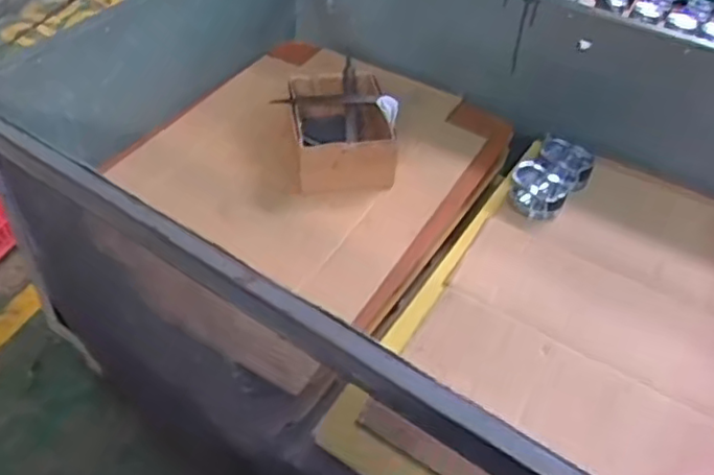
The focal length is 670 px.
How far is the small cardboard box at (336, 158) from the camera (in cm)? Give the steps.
Edges: (354, 72), (354, 192)
Real size ≈ 19.3 cm
Apparent size = 192 − 72 = 120 px
Distance = focal length × real size / apparent size = 670 × 19.3 / 120 = 107.8 cm
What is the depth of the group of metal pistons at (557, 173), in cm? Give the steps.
Edges: (581, 146), (517, 211)
Real size ≈ 14.2 cm
Apparent size = √((581 − 517)² + (211 − 146)²) = 91 px
Distance = focal length × real size / apparent size = 670 × 14.2 / 91 = 104.5 cm
